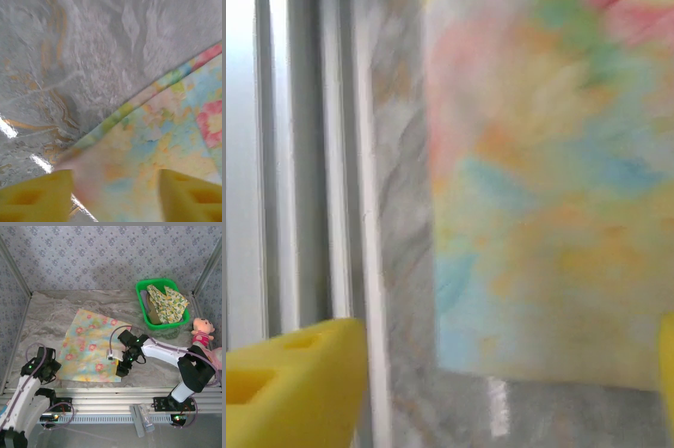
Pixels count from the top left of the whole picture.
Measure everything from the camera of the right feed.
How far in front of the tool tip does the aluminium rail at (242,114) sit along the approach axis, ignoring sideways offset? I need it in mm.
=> 120 mm.
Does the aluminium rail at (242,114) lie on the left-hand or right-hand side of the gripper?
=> Left.
